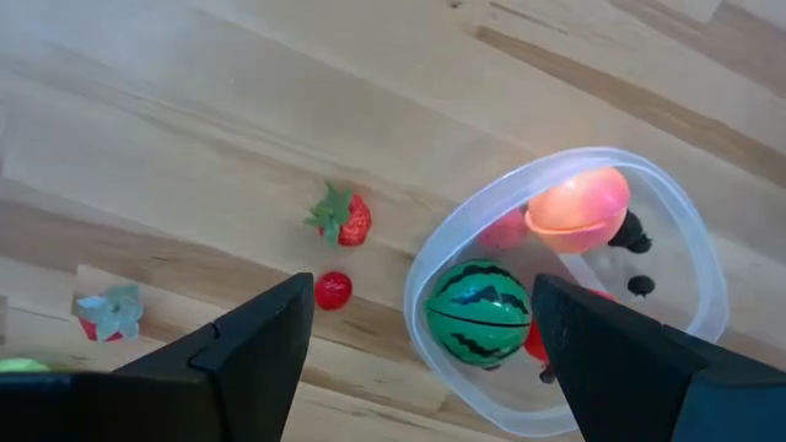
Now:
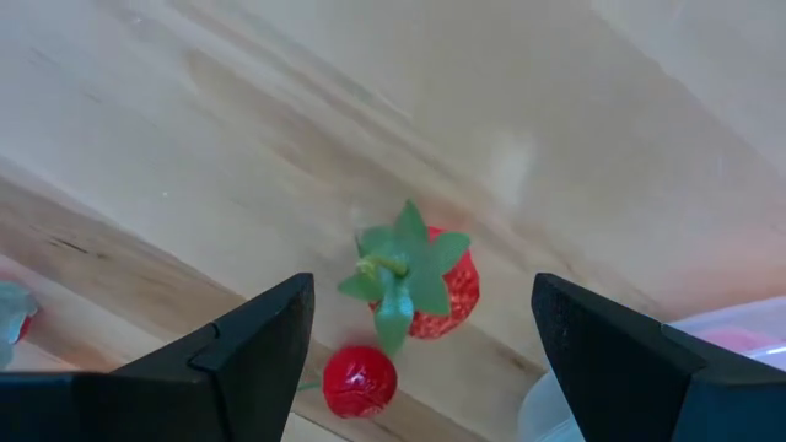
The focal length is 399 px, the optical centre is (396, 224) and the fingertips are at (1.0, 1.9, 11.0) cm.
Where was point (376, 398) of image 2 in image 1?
[342, 295]
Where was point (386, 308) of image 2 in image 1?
[330, 231]
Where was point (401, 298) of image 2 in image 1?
[334, 224]
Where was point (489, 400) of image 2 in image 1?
[396, 283]
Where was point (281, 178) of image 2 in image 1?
[270, 190]
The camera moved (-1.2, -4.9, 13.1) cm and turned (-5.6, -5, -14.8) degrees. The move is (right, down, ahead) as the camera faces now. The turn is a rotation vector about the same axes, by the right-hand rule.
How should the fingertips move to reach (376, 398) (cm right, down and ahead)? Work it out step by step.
In image 1: (342, 295)
Lens distortion: small
Corrected for the turn = (342, 295) rotated by (5.6, 5, 14.8) degrees = (366, 244)
Shift in y = 244 - 398 = -154 px
Pixels from centre = 244 - 224 = 20 px
Depth = (focal length * move down - pixels from centre * move ahead) / shift = (399 * (-4.9) - 20 * 13.1) / (-154) = (-1955.1 - 262) / (-154) = -2217.1 / (-154) = 14.4 cm
Right of the camera = (x - centre x) * depth / focal length = (376 - 396) * 14.4 / 399 = -0.7 cm
Down from the camera = (y - centre y) * depth / focal length = (398 - 224) * 14.4 / 399 = 6.3 cm
From the fingertips = (right, down, depth) - fingertips = (-0.7, 6.3, 14.4) - (1.0, 1.9, 11.0) = (-1.7, 4.4, 3.4) cm
Is that point where the fingertips would close? no
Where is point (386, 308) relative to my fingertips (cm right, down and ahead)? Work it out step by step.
In image 1: (330, 231)
Lens distortion: small
Corrected for the turn = (330, 231) rotated by (5.6, 5, 14.8) degrees = (370, 180)
Shift in y = 180 - 308 = -128 px
Pixels from centre = 180 - 224 = -44 px
Depth = (focal length * move down - pixels from centre * move ahead) / shift = (399 * (-4.9) - (-44) * 13.1) / (-128) = (-1955.1 - (-576.4)) / (-128) = -1378.7 / (-128) = 10.8 cm
Right of the camera = (x - centre x) * depth / focal length = (386 - 396) * 10.8 / 399 = -0.3 cm
Down from the camera = (y - centre y) * depth / focal length = (308 - 224) * 10.8 / 399 = 2.3 cm
From the fingertips = (right, down, depth) - fingertips = (-0.3, 2.3, 10.8) - (1.0, 1.9, 11.0) = (-1.3, 0.4, -0.2) cm
Is that point where the fingertips would close? yes
